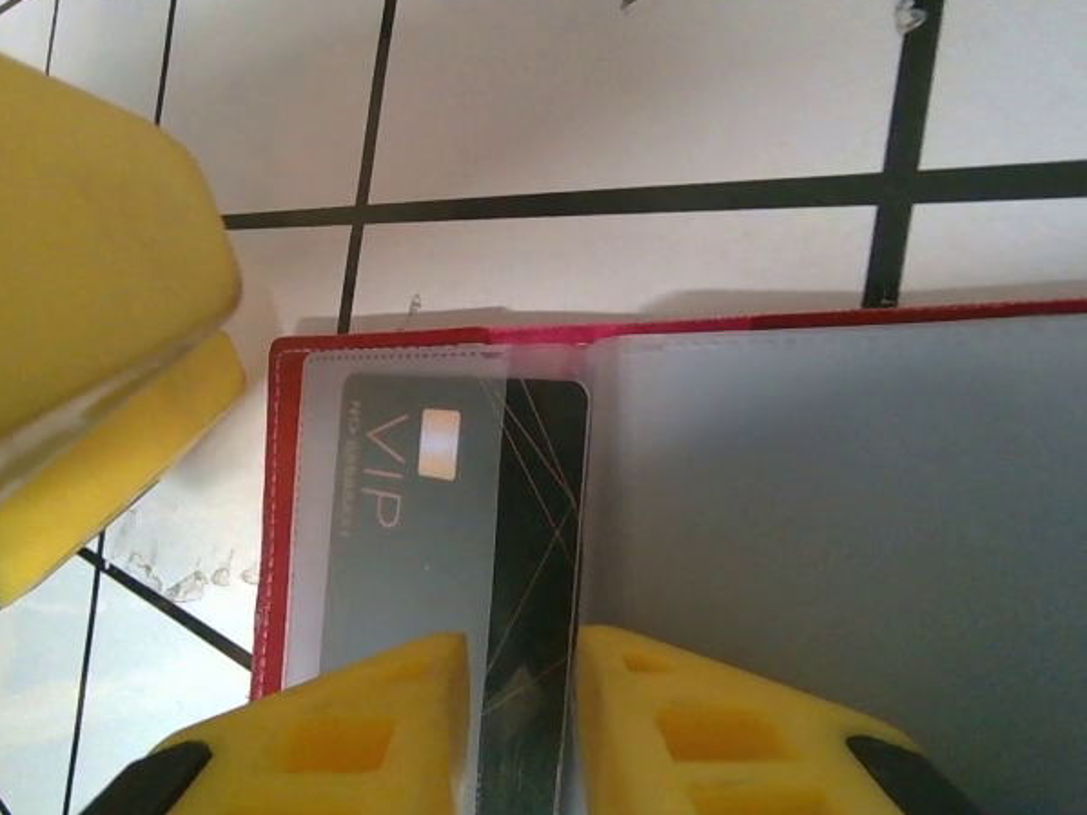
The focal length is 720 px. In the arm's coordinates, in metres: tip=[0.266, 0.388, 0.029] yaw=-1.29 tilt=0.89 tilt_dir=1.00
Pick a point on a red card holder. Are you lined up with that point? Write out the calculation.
Red card holder: pixel (276, 505)
Where the gripper would land if lowered straight down: (570, 654)
Offset right in the picture ≈ -0.068 m
Offset up in the picture ≈ 0.023 m
Picture right, in the arm's axes = (cos(yaw), sin(yaw)) = (cos(-1.29), sin(-1.29)) = (0.277, -0.961)
Picture up, in the arm's axes = (-sin(yaw), cos(yaw)) = (0.961, 0.277)
Move = offset right × picture right + offset up × picture up = -0.068 × (0.277, -0.961) + 0.023 × (0.961, 0.277) = (0.003, 0.072) m
Goal = tip + move = (0.266, 0.388) + (0.003, 0.072) = (0.269, 0.460) m
Length of the move = √(0.003² + 0.072²) = 0.072 m
Lined up (within 0.02 m)? 0.072 ≥ 0.02, so no
